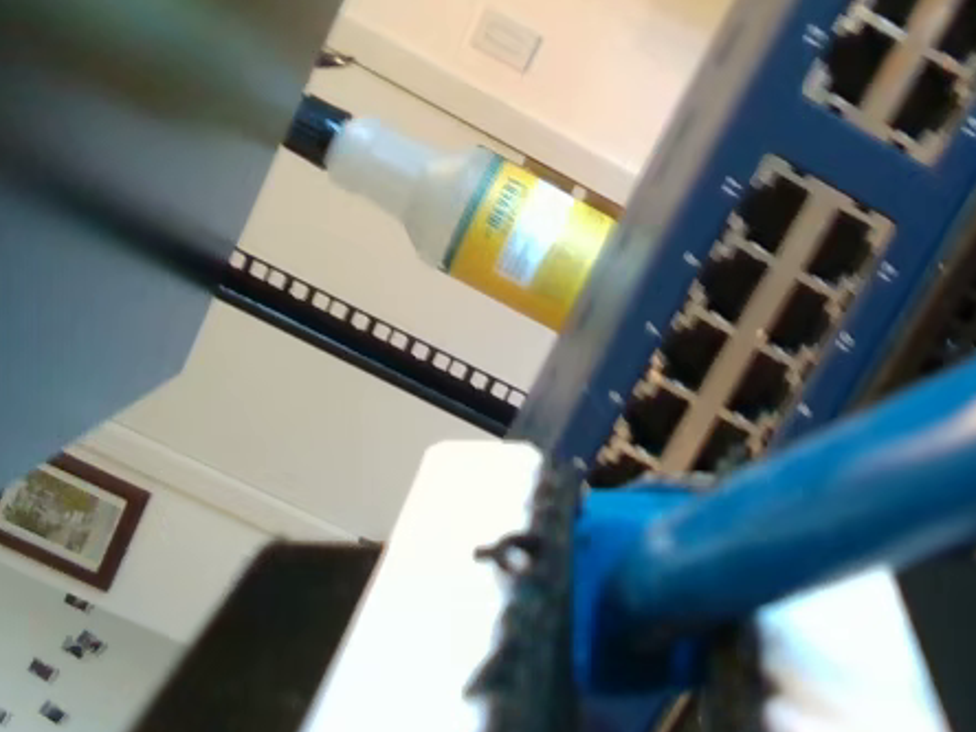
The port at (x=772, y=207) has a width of 0.4 inches.
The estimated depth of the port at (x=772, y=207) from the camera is 10.0 inches.
